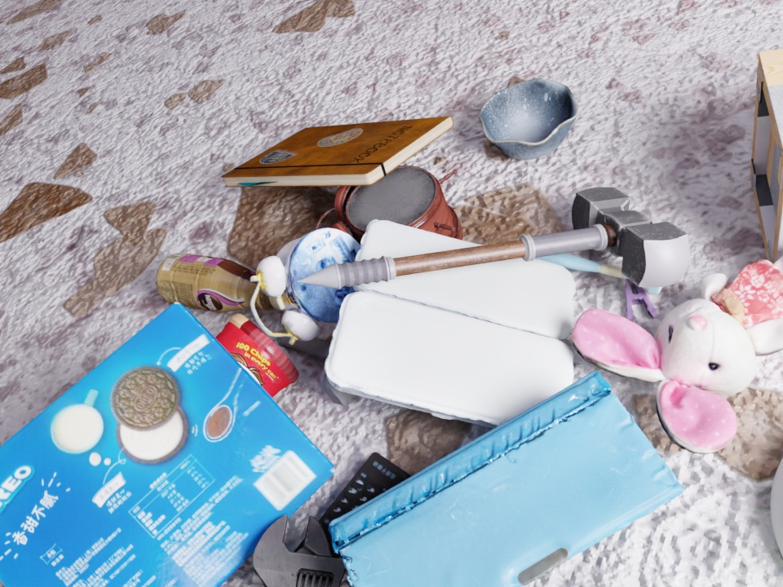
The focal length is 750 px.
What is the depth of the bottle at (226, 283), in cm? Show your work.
Edge pixels: (158, 290), (282, 307)
True size ≈ 13.5 cm
Apparent size = sqrt((282 - 158)^2 + (307 - 290)^2) = 125 px
Distance = focal length * true size / apparent size = 750 * 13.5 / 125 = 81.0 cm
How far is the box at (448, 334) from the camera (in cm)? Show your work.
Edge pixels: (340, 306), (573, 366)
True size ≈ 21.0 cm
Apparent size = sqrt((573 - 340)^2 + (366 - 306)^2) = 241 px
Distance = focal length * true size / apparent size = 750 * 21.0 / 241 = 65.4 cm
